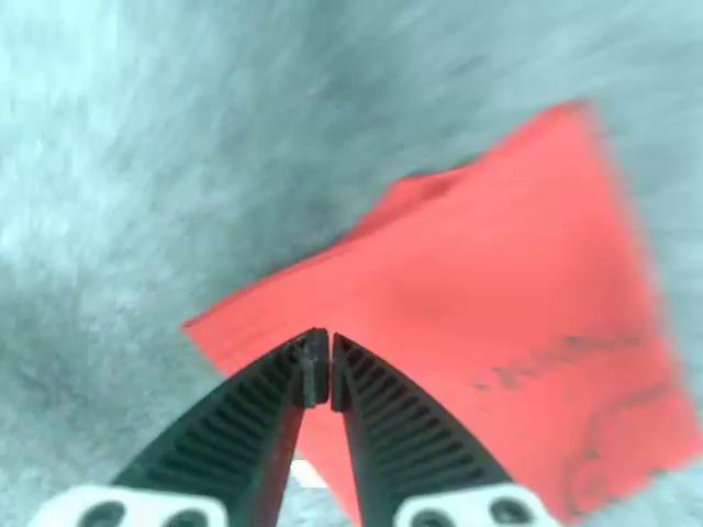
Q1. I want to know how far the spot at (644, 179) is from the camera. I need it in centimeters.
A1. 17.8 centimetres

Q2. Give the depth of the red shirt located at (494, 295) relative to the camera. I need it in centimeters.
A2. 19.2 centimetres

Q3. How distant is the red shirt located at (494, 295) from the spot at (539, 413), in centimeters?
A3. 6.2 centimetres

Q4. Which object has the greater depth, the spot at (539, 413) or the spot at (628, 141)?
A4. The spot at (539, 413)

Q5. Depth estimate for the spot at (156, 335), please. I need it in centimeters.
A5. 19.7 centimetres

